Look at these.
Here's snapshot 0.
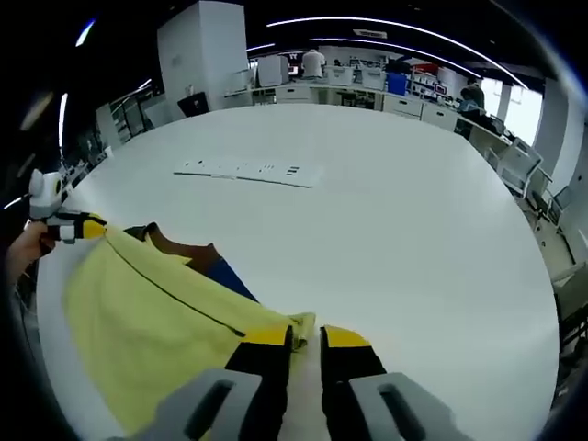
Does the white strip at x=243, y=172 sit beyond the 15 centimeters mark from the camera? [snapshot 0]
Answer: Yes
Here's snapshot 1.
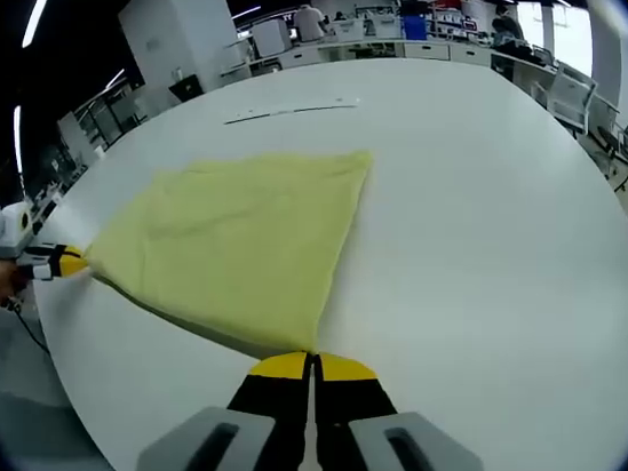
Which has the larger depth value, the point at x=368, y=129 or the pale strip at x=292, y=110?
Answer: The pale strip at x=292, y=110
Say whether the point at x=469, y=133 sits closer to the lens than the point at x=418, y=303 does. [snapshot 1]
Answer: No
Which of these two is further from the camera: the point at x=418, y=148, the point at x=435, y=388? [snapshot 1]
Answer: The point at x=418, y=148
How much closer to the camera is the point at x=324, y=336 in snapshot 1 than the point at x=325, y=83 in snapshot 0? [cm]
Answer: 146.3 centimeters
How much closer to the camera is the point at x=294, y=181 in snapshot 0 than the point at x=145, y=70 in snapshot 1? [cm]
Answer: 169.1 centimeters
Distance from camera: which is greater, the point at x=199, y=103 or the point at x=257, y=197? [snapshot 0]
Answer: The point at x=199, y=103
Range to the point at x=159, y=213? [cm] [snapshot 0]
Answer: 22.7 centimeters
